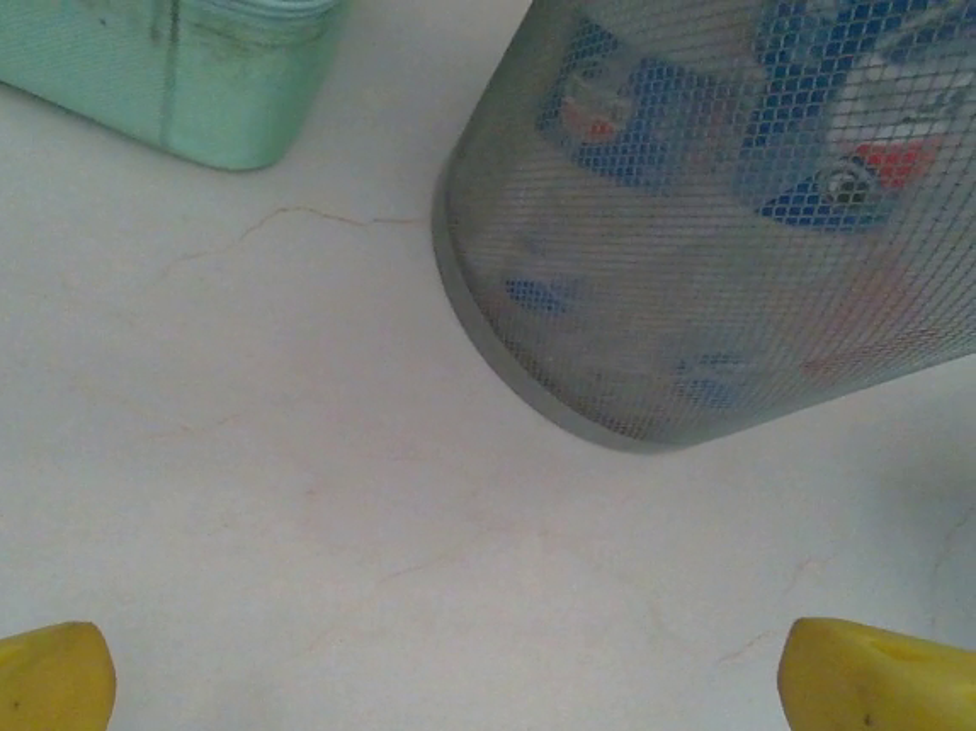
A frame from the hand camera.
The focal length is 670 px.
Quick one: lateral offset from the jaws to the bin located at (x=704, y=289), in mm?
right: 89
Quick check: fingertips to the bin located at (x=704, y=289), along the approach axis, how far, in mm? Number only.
151
